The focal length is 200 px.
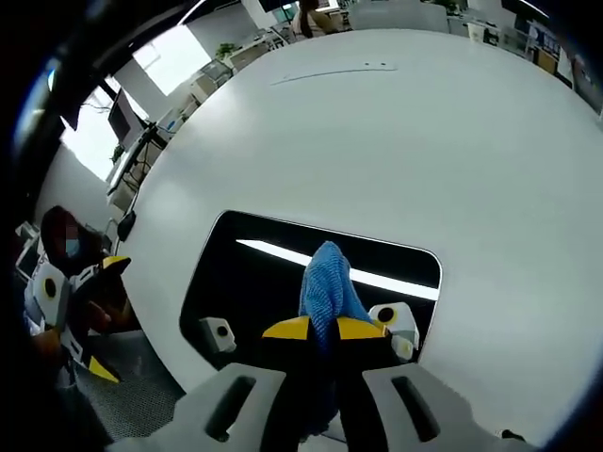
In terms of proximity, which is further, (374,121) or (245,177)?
(245,177)

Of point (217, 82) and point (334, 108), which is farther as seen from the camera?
point (217, 82)

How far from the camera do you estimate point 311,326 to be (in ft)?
0.300

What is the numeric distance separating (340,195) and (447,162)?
113 millimetres

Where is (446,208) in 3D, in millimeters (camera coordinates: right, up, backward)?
(110, 17, -134)

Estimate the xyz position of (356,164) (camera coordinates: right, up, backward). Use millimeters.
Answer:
(45, 64, -185)

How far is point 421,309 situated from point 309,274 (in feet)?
0.254

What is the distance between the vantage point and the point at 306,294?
10.6 cm

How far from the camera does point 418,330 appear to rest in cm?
10.2

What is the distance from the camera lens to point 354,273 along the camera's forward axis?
0.446 ft

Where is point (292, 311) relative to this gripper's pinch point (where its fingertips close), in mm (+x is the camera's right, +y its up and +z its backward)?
(-25, -7, -13)

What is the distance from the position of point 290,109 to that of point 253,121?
0.076 metres

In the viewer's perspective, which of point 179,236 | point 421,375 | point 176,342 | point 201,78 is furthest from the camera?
point 201,78

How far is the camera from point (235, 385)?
1.85 inches

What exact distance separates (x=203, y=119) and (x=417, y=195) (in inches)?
24.69

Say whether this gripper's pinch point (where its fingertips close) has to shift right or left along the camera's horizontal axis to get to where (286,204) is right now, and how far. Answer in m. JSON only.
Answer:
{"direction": "left", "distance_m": 0.035}

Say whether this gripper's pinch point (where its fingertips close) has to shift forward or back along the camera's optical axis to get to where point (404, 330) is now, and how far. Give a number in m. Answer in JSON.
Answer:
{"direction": "back", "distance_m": 0.023}

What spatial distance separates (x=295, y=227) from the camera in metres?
0.172

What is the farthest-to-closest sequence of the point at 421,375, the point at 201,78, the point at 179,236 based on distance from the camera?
1. the point at 201,78
2. the point at 179,236
3. the point at 421,375

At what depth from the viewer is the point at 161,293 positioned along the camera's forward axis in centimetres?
21.3

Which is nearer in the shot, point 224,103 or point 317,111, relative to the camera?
point 317,111

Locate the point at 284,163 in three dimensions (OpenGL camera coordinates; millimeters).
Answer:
(-32, 77, -224)

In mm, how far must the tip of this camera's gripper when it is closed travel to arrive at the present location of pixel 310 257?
44

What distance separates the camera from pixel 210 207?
0.241 metres

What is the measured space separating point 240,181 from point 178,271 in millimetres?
147

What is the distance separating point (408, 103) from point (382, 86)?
0.236ft

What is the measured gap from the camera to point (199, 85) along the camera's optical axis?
273.5 cm
